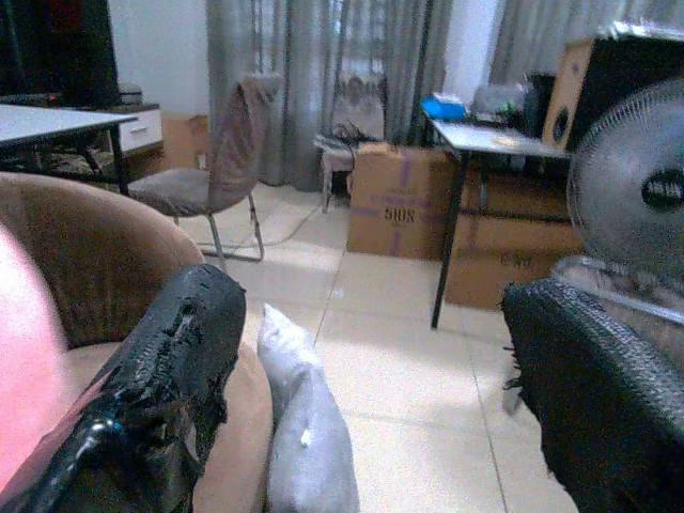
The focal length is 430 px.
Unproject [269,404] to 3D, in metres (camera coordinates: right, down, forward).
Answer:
(-0.127, 0.275, 0.799)

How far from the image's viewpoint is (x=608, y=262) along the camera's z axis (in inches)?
46.51

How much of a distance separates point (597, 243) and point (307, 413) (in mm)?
904

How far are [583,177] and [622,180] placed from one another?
0.345ft

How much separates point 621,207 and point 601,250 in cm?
16.0

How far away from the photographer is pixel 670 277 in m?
1.11

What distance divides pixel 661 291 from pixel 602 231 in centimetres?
23.8

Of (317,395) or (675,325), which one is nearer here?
(317,395)

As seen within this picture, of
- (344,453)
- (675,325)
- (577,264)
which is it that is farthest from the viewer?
(577,264)

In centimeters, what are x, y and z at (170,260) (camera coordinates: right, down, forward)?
(-33.7, 1.1, 87.1)

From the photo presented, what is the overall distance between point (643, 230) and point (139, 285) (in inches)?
44.81

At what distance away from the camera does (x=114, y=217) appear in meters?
0.84

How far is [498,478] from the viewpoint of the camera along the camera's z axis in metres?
1.07

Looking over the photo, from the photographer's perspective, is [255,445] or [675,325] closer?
[255,445]

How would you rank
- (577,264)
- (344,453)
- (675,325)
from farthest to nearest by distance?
(577,264) > (675,325) > (344,453)

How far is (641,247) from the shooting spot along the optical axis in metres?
1.06

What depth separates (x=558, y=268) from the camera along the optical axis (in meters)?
1.21

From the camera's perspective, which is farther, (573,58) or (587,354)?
(573,58)

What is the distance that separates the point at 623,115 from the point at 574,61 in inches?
16.79

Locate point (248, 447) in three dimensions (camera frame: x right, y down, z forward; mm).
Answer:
(-145, 309, 698)

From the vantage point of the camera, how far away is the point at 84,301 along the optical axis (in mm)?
847

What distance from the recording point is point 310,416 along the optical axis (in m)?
0.73

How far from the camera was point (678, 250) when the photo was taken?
1011 millimetres
